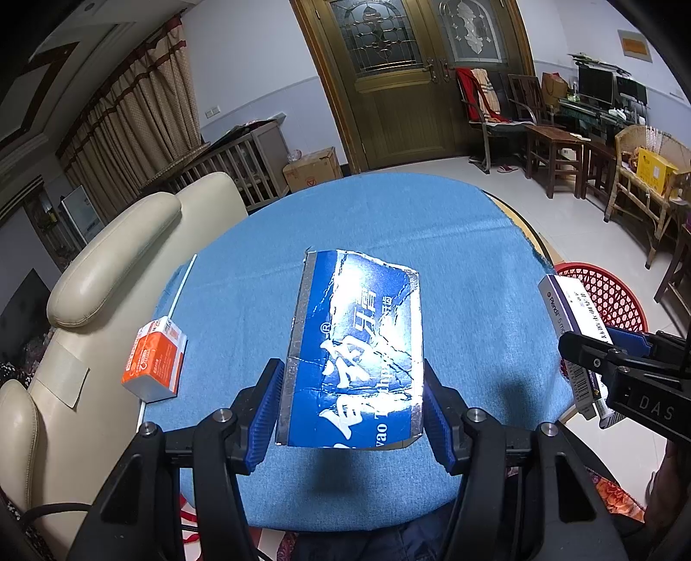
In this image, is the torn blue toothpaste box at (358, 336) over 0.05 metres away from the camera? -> Yes.
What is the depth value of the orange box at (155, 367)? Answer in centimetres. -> The depth is 32.9 centimetres.
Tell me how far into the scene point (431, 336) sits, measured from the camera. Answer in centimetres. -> Estimated at 31.1 centimetres.
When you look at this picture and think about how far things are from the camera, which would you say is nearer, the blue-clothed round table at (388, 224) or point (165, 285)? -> The closer one is the blue-clothed round table at (388, 224).
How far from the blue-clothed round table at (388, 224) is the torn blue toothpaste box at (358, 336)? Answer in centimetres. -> Best guess: 45.5 centimetres.
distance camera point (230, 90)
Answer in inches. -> Approximately 75.3 inches.
